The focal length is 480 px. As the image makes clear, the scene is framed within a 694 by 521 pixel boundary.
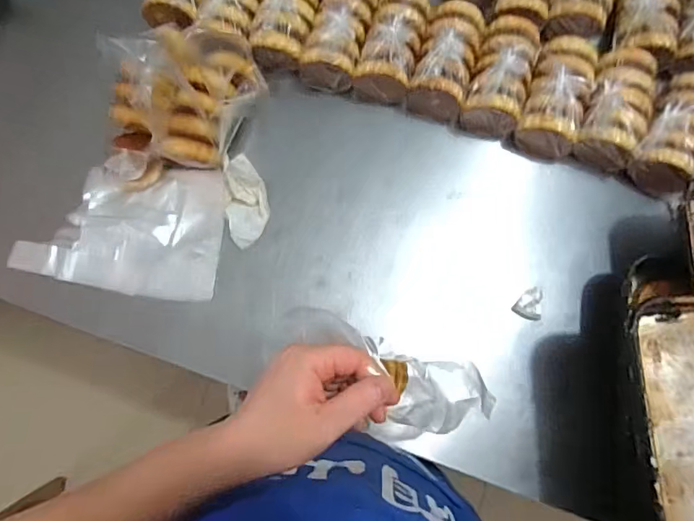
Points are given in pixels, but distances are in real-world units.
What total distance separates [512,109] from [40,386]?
67.14 inches

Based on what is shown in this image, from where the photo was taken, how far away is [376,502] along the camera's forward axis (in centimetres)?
36.7

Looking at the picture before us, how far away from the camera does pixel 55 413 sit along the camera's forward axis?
1663 millimetres

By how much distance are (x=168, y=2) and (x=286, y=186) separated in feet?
0.98

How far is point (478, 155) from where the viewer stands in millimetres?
676

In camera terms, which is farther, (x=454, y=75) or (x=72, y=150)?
(x=72, y=150)

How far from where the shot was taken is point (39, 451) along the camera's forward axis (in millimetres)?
1613

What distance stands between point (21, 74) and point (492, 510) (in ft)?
3.46

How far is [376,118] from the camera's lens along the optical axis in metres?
0.70

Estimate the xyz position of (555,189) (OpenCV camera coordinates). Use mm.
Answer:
(286, -98, 657)

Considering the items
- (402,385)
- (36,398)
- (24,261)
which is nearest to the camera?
(402,385)

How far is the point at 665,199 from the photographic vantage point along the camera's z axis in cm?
66.1

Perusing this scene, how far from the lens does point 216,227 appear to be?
0.65 m

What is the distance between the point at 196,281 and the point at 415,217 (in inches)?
11.98

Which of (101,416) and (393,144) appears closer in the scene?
(393,144)

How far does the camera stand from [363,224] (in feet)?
2.17

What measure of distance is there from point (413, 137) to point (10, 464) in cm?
164.9

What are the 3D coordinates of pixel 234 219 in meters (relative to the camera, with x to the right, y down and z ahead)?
(-0.153, -0.057, 0.654)

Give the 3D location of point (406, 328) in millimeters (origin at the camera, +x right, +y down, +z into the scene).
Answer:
(77, 85, 629)

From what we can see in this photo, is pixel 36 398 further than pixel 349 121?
Yes

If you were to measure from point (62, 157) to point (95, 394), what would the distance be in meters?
1.11

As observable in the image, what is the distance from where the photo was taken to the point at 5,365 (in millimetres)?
1553

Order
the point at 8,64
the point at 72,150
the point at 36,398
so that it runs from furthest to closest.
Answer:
the point at 36,398 → the point at 72,150 → the point at 8,64
